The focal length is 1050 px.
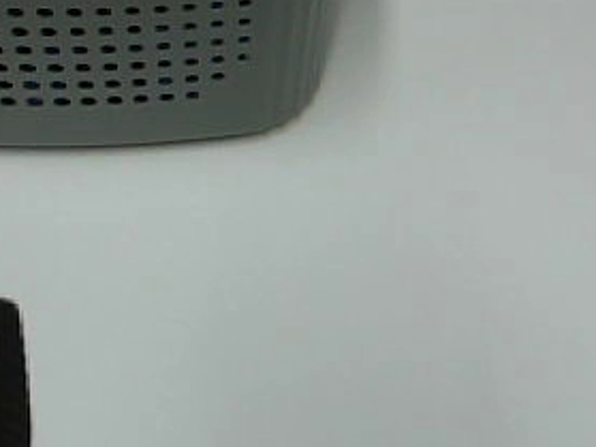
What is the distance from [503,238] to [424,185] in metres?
0.041

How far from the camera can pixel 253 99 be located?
1.451ft

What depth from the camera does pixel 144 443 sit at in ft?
1.268

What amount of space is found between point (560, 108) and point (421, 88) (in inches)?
2.58

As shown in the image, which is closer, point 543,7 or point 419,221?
point 419,221

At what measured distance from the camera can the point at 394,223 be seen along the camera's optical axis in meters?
0.444

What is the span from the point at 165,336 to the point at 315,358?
0.057m

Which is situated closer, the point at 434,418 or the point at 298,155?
the point at 434,418

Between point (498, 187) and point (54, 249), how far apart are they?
7.41 inches

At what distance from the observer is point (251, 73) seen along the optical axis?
426 millimetres

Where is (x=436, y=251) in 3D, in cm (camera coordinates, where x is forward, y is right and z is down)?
(43.8, 5.7, 1.1)

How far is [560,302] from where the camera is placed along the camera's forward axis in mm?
426

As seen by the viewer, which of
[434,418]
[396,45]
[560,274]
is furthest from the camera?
[396,45]

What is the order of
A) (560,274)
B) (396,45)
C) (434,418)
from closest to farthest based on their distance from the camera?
(434,418)
(560,274)
(396,45)

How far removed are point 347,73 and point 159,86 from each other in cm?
10.7

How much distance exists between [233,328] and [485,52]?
0.629 ft

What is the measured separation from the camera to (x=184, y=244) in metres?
0.435

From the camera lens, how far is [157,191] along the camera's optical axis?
0.449 metres

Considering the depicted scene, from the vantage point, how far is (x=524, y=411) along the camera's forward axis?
0.399 m

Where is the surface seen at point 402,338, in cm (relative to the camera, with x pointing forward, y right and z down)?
(41.4, 4.1, 4.4)

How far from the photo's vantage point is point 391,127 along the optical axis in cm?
47.5

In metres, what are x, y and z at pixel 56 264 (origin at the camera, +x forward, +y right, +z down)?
(0.427, -0.095, 0.015)

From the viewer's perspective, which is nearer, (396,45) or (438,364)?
(438,364)
